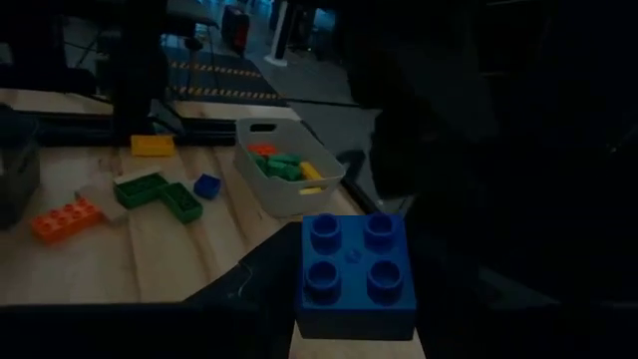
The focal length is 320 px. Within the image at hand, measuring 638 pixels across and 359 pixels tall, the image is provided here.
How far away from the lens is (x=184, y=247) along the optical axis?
1.418ft

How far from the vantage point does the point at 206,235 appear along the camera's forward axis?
0.461 m

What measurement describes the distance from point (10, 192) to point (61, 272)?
0.370 feet

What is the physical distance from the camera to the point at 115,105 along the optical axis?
52.9cm

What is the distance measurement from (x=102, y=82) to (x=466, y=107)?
571 millimetres

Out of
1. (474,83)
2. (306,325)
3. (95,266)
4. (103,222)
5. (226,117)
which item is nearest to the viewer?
(306,325)

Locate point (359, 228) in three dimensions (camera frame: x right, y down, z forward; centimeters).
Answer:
(1.1, 1.4, 9.6)

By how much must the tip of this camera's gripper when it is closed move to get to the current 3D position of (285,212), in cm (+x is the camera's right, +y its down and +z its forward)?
(-6.9, 3.3, 42.0)

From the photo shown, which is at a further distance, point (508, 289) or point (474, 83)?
point (474, 83)

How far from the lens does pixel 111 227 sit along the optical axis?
0.421 meters

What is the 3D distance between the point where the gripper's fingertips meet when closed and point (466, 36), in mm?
91

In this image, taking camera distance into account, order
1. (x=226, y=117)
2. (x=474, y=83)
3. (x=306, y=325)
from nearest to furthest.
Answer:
(x=306, y=325), (x=474, y=83), (x=226, y=117)

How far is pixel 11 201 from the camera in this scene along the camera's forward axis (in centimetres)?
37.2

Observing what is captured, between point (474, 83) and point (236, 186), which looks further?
point (236, 186)

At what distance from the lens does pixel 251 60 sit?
3340 millimetres

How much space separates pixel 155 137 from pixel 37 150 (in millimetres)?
163

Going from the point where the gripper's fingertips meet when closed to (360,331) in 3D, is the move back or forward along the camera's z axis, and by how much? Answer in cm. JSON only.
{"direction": "back", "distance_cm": 2.2}

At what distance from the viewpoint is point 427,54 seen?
0.130 meters

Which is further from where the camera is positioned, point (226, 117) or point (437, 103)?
point (226, 117)

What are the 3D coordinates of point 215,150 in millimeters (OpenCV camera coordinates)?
(-208, -61, 635)

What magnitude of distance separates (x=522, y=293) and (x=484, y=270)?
10 millimetres

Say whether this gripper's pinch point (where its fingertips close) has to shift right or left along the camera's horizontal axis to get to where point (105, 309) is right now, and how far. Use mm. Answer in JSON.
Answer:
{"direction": "left", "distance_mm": 34}

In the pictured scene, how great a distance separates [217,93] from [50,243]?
2.234 metres

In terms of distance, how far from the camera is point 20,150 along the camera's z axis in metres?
0.393

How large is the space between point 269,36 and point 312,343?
4.012 meters

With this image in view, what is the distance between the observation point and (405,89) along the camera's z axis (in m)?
0.128

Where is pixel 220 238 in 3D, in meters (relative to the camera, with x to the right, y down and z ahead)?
(-0.145, 0.083, 0.464)
